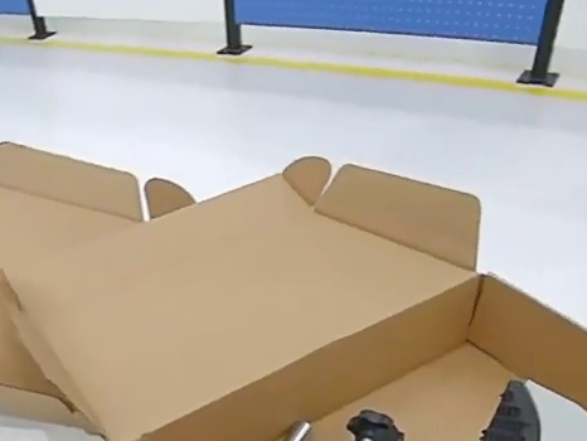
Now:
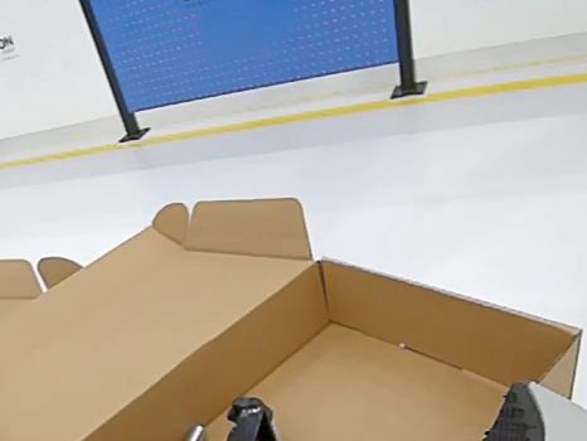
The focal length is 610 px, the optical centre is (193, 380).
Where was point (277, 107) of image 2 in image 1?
[389, 59]
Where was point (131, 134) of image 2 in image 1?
[231, 47]
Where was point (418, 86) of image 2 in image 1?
[549, 77]
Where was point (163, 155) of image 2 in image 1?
[259, 80]
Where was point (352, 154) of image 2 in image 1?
[457, 131]
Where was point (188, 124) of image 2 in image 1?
[294, 52]
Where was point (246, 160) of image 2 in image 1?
[343, 107]
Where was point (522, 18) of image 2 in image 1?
out of view
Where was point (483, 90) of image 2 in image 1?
out of view
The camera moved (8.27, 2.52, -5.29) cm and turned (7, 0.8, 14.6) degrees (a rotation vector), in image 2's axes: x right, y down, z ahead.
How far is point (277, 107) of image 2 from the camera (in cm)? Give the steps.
Match in image 1: (389, 59)
Lens distortion: too large to triangulate
Depth by eye ≈ 278.7 cm
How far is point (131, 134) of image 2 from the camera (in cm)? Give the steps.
Match in image 1: (231, 47)
Lens distortion: too large to triangulate
Depth by eye ≈ 311.2 cm
